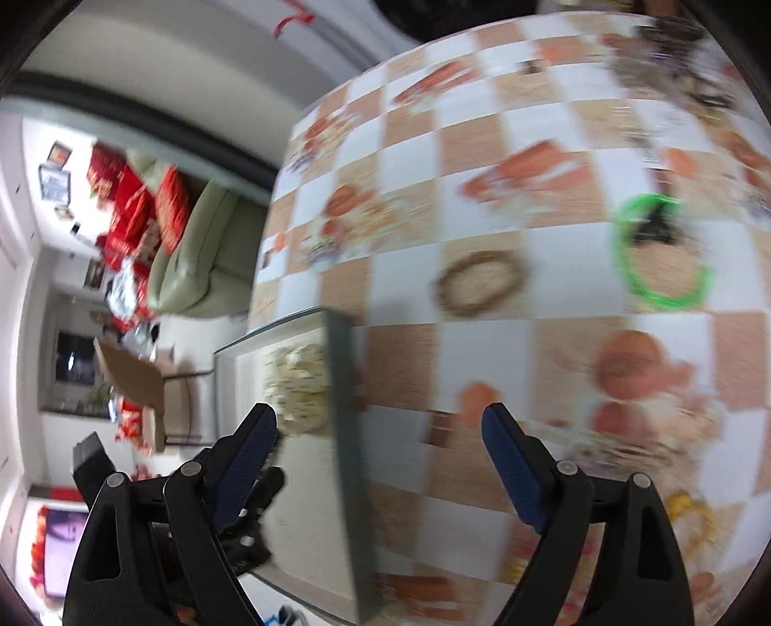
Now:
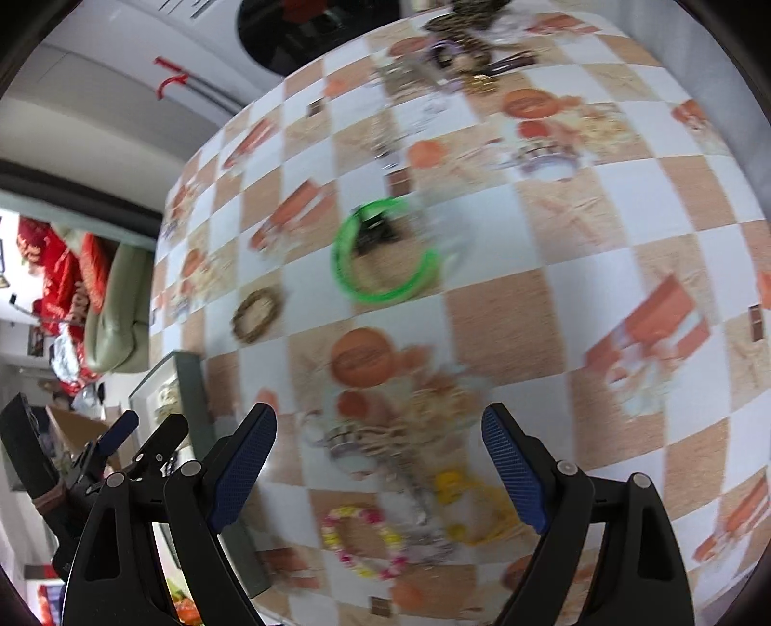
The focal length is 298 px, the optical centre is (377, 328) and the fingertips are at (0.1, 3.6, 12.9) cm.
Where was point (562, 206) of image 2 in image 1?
out of view
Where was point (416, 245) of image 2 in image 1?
[687, 255]
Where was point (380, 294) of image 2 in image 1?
[660, 298]
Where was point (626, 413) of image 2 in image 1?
out of view
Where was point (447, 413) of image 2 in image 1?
[694, 437]
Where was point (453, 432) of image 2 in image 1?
[693, 456]
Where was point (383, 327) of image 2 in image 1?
[657, 335]
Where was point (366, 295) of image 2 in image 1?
[646, 295]
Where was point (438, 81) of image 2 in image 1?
[670, 91]
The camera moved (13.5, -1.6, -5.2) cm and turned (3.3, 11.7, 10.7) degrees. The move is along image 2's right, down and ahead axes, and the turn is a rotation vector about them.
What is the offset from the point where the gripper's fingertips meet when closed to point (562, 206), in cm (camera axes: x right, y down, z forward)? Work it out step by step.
Match in image 1: out of view, so can't triangulate
Depth ≈ 15.3 cm
Right of the camera ≈ 11.9 cm
Down from the camera ≈ -7.9 cm
From the fingertips = (right, down, depth) − fingertips = (11.9, -7.9, 15.3) − (0.1, 3.6, 12.9) = (11.8, -11.5, 2.4) cm
Is that point where the fingertips would close? no
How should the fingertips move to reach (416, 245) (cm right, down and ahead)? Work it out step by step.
Match in image 1: (687, 255)
Lens distortion: too large to triangulate
Depth ≈ 19.7 cm
Right of the camera ≈ 2.6 cm
Down from the camera ≈ -5.7 cm
From the fingertips = (right, down, depth) − fingertips = (2.6, -5.7, 19.7) − (0.1, 3.6, 12.9) = (2.5, -9.3, 6.8) cm
Is that point where the fingertips would close? no
